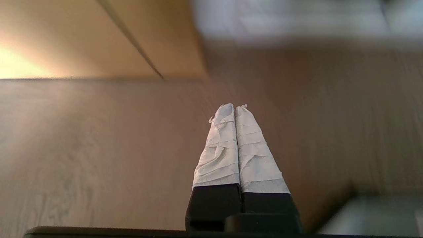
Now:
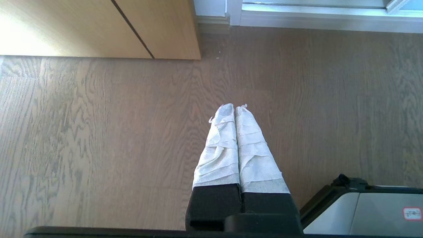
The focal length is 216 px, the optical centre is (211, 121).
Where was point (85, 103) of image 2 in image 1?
[95, 121]
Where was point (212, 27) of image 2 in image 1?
[215, 43]
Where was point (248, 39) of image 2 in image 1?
[250, 53]
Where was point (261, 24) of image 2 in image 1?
[262, 38]
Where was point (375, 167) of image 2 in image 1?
[386, 175]
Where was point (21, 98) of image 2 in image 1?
[35, 118]
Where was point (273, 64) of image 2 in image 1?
[276, 76]
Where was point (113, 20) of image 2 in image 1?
[122, 42]
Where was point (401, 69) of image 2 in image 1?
[404, 75]
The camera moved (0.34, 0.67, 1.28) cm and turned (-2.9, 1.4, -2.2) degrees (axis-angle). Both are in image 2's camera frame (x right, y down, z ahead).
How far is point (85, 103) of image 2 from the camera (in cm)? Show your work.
Match in image 1: (95, 121)
Lens distortion: small
With the camera's turn undone = (95, 121) rotated by (2.9, -1.4, 2.2) degrees = (88, 105)
Disparity in x = 88 - 85 = 3 px, too small to triangulate
Depth ≈ 72.1 cm
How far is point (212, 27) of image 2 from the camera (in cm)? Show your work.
Match in image 1: (215, 43)
Lens distortion: small
With the camera's turn undone = (215, 43) rotated by (2.9, -1.4, 2.2) degrees = (213, 31)
Disparity in y = 31 - 27 = 4 px, too small to triangulate
Depth ≈ 72.2 cm
